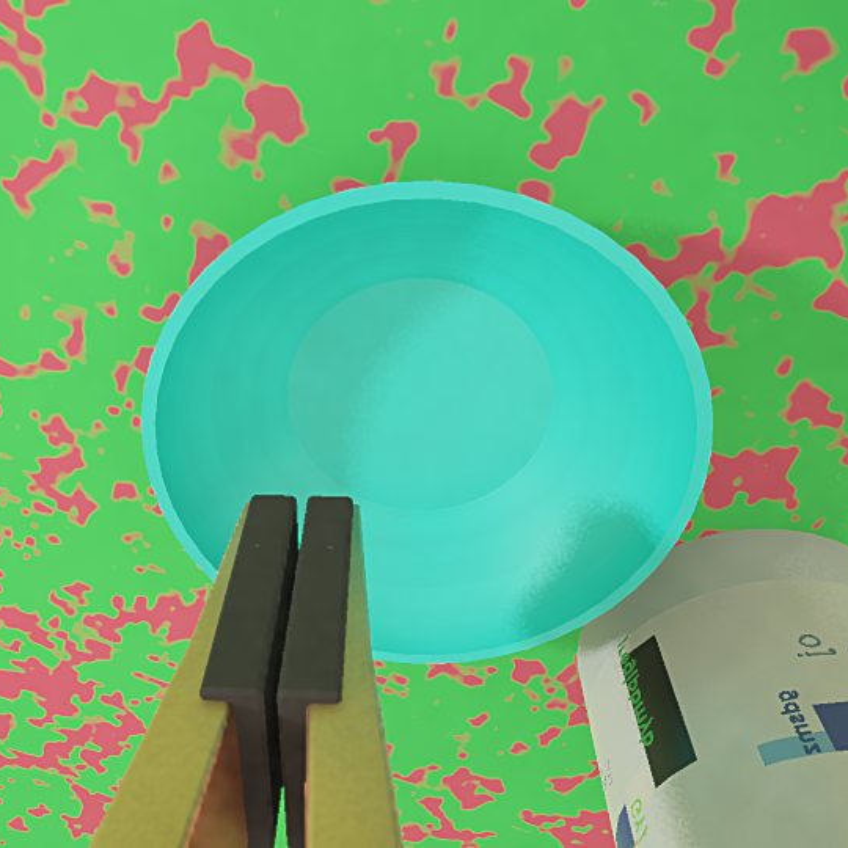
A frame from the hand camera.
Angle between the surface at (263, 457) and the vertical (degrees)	53
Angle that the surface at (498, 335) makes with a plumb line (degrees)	90
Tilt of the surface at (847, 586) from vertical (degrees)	1
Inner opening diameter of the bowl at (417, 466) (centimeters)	8.7
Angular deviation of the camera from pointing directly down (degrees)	31
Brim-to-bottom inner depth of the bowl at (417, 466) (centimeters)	2.1
